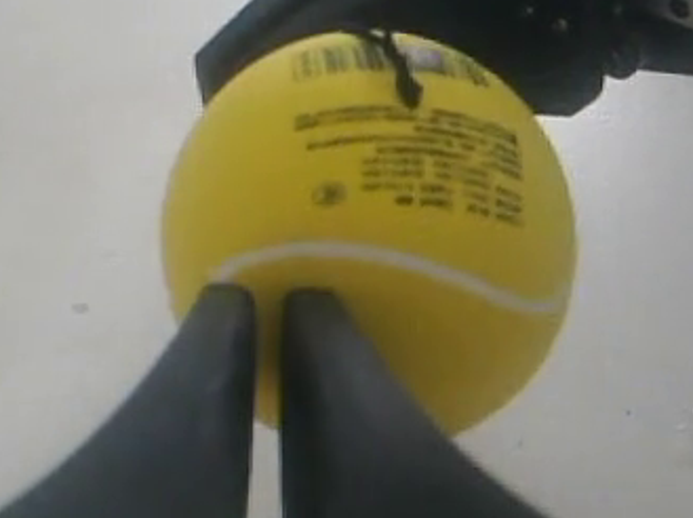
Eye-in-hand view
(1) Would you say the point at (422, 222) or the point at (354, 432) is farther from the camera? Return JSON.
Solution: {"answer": "point at (422, 222)"}
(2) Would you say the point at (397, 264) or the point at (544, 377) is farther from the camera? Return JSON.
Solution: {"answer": "point at (544, 377)"}
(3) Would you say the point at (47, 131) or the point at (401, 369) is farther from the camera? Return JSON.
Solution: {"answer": "point at (47, 131)"}
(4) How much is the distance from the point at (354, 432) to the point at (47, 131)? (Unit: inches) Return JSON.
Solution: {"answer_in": 12.1}
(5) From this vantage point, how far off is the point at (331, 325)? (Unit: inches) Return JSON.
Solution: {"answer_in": 4.1}
